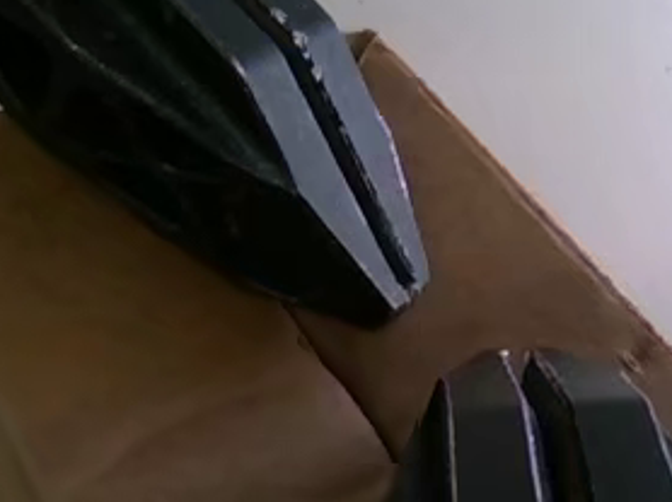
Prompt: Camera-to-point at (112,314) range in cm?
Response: 10.5

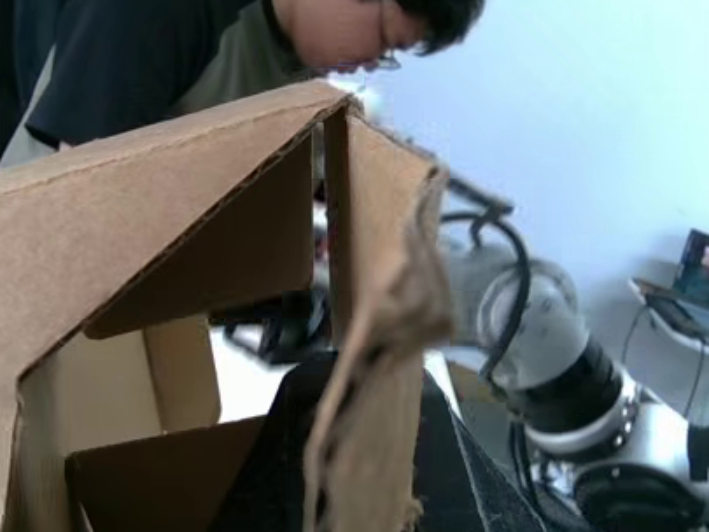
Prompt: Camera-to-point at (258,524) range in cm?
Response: 6.8

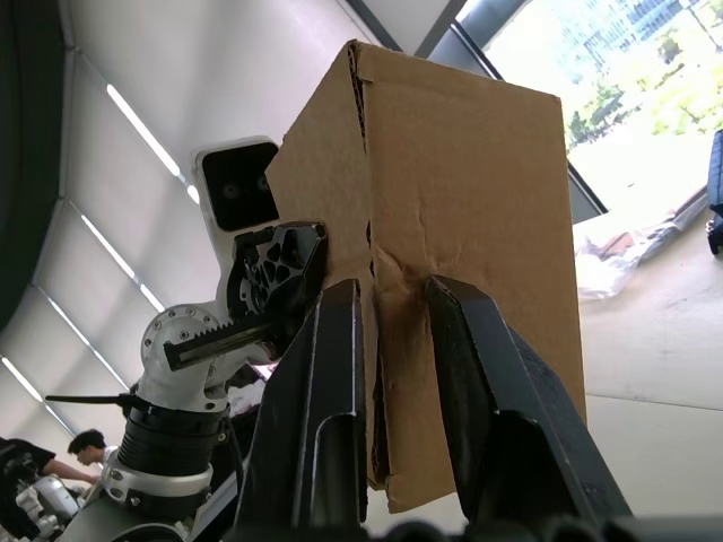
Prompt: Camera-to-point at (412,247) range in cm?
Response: 10.4

